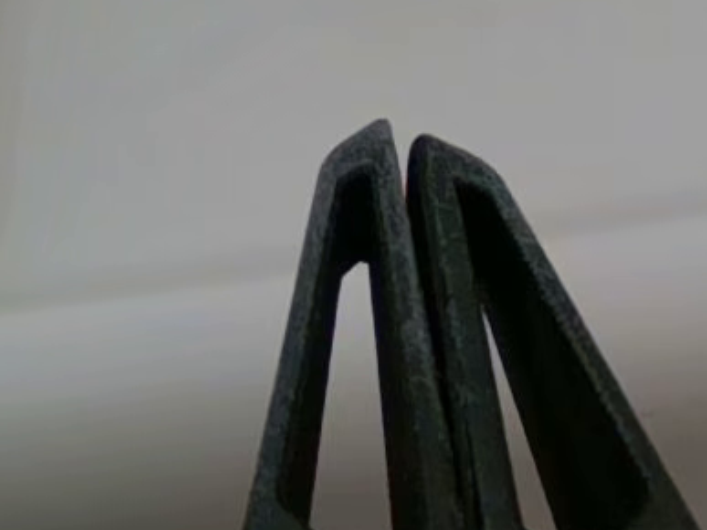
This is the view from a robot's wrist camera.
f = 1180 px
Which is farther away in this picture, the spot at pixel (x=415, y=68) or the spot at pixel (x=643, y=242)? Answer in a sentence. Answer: In terms of distance to the camera, between the spot at pixel (x=415, y=68) and the spot at pixel (x=643, y=242) the larger belongs to the spot at pixel (x=415, y=68).
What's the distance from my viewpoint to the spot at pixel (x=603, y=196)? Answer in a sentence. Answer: The depth of the spot at pixel (x=603, y=196) is 23.4 cm.
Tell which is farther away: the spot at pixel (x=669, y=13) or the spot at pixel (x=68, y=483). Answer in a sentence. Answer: Given the spot at pixel (x=669, y=13) and the spot at pixel (x=68, y=483), the farther one from the lens is the spot at pixel (x=669, y=13).
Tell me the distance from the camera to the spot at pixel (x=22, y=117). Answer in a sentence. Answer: The z-distance from the camera to the spot at pixel (x=22, y=117) is 25.7 cm.
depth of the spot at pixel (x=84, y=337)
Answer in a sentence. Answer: Looking through the camera, the spot at pixel (x=84, y=337) is about 20.4 cm away.
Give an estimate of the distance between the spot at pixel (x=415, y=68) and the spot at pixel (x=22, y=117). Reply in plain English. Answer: Straight-line distance, the spot at pixel (x=415, y=68) to the spot at pixel (x=22, y=117): 8.8 cm.
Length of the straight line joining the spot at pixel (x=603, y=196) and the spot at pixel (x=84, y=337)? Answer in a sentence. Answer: The Euclidean distance from the spot at pixel (x=603, y=196) to the spot at pixel (x=84, y=337) measures 10.4 cm.
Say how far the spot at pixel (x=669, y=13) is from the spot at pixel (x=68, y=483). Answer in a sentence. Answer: The direct distance between the spot at pixel (x=669, y=13) and the spot at pixel (x=68, y=483) works out to 17.2 cm.
